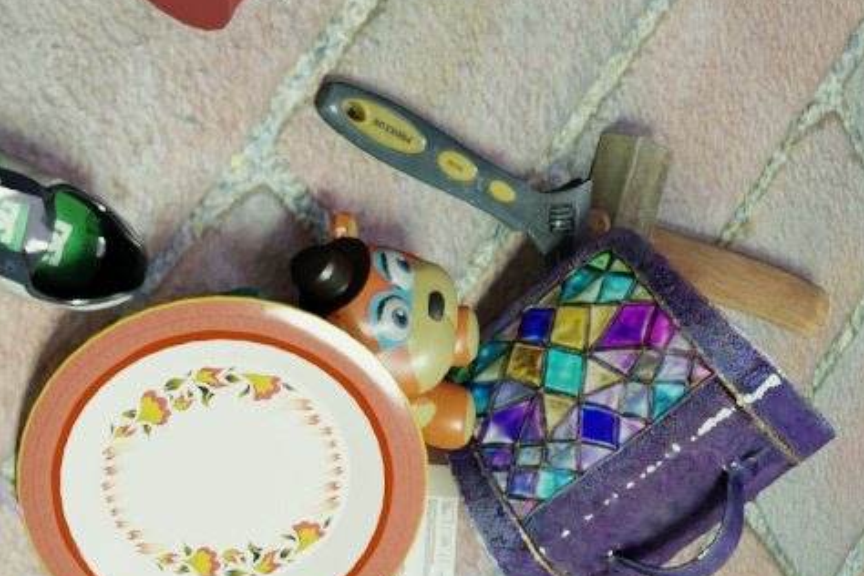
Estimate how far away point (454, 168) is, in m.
1.06
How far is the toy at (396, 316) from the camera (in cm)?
102.3
